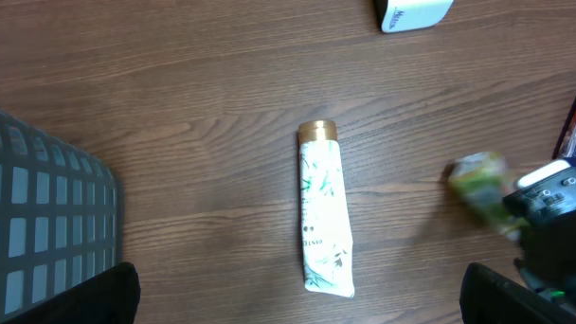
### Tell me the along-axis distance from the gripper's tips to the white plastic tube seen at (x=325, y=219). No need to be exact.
Around 22 centimeters

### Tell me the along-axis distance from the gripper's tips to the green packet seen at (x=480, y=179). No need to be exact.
Around 24 centimeters

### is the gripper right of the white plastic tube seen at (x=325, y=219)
Nope

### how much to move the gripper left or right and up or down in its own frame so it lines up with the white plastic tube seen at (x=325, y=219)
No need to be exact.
Right by 4 centimeters and down by 13 centimeters

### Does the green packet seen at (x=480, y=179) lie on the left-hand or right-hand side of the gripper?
Right

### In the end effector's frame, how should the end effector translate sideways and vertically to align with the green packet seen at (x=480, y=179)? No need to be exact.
Right by 22 centimeters and down by 9 centimeters

